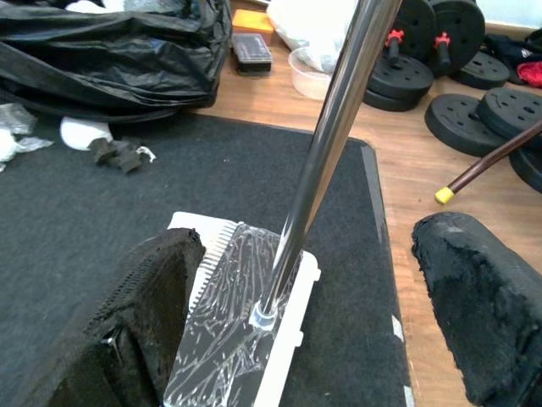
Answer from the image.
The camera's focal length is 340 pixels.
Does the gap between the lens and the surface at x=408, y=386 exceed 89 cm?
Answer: No.
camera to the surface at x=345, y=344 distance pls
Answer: 46.1 cm.
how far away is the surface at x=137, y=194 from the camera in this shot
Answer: 57.6 cm.
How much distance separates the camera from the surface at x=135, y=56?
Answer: 57.0 cm.
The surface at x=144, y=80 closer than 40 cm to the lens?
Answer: No.
